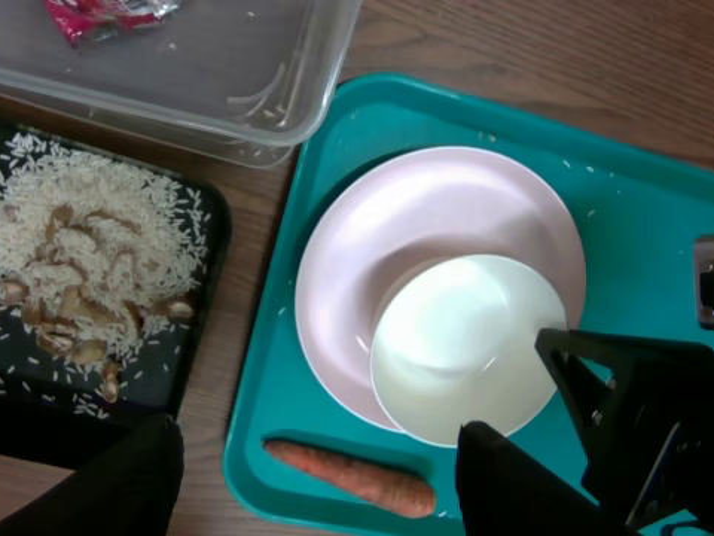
<question>If you subtract the horizontal image position of the carrot from that of the red wrapper, measured from the left edge, is the result positive?</question>
<answer>no</answer>
<question>Would you disagree or agree that, from the camera's view, the carrot is not on the gripper's left?</question>
<answer>agree</answer>
